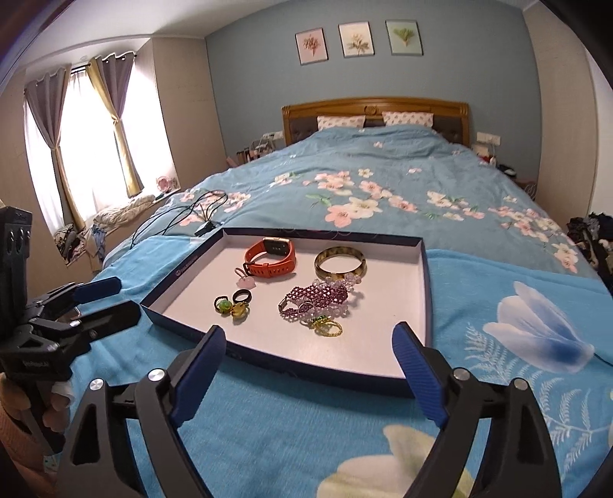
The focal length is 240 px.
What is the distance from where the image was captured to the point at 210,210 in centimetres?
86.3

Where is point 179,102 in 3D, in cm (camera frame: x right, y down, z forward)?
(-138.9, -175.6, 180.6)

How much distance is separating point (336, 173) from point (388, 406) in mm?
780

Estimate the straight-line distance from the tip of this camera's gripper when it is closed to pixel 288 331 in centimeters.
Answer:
9.1

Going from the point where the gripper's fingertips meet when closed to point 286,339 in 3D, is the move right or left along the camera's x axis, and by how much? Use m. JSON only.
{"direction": "left", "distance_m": 0.021}

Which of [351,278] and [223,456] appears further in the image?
[351,278]

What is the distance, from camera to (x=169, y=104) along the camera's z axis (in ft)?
5.589

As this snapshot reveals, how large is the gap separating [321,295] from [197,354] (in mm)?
162

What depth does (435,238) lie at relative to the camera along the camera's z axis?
0.427m

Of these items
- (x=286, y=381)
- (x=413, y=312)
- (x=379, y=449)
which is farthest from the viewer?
(x=413, y=312)

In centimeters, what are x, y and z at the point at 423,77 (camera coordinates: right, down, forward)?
(102.2, -165.5, 138.9)

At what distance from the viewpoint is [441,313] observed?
0.200 metres

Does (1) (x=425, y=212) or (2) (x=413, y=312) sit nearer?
(2) (x=413, y=312)

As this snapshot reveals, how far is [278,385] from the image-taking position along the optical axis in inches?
6.67

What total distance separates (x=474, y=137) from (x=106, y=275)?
2.544 metres

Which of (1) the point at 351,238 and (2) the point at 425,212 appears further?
(2) the point at 425,212

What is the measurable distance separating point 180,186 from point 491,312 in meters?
2.668

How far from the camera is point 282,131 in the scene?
2.230m

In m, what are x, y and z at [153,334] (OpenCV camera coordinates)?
(-0.181, 0.081, 0.226)

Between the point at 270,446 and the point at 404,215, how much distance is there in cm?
53.0

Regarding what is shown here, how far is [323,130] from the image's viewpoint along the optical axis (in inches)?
70.78

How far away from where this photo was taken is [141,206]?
1.775 metres

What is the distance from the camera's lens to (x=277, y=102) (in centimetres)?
204.7

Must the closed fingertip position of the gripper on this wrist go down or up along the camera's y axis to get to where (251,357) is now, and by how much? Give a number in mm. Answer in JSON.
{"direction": "down", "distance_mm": 37}

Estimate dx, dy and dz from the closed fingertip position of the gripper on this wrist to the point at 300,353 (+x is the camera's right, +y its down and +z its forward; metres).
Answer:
(-0.007, 0.039, 0.064)

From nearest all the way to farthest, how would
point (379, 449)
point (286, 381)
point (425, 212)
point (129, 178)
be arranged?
point (379, 449) < point (286, 381) < point (425, 212) < point (129, 178)

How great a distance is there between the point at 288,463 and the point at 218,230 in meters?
0.329
